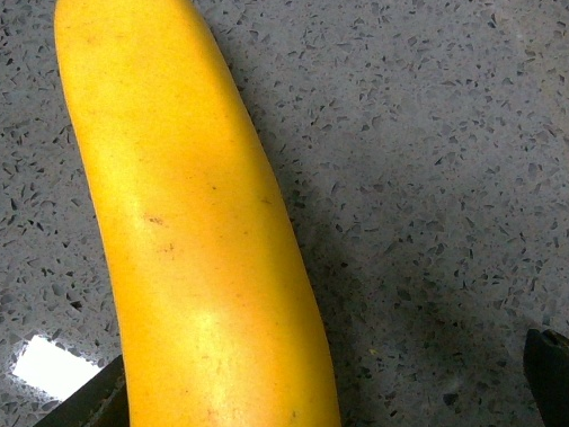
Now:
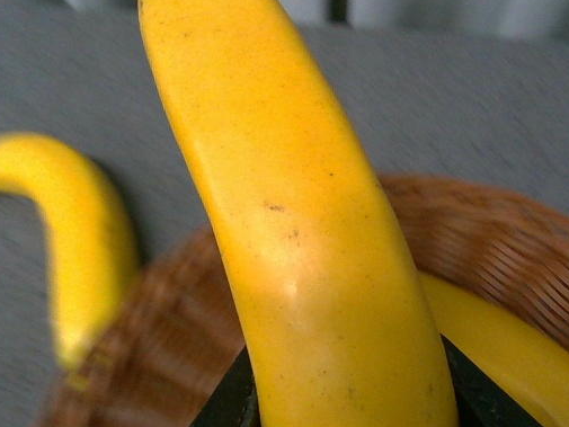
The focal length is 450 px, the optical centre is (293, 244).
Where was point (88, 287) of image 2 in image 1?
out of view
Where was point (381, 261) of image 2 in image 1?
moved
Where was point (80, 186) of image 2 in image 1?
out of view
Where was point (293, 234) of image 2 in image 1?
moved
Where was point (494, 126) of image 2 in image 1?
out of view
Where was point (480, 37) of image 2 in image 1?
out of view
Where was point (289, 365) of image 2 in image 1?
moved
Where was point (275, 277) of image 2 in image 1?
moved
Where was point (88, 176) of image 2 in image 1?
out of view
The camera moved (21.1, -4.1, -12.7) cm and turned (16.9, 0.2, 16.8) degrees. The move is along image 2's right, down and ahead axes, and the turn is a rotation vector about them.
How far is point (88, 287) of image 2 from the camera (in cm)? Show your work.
Same point in image 1: out of view, so can't triangulate
Depth ≈ 21.7 cm
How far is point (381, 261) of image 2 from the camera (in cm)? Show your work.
Same point in image 1: it moved, so can't triangulate
Depth ≈ 7.3 cm
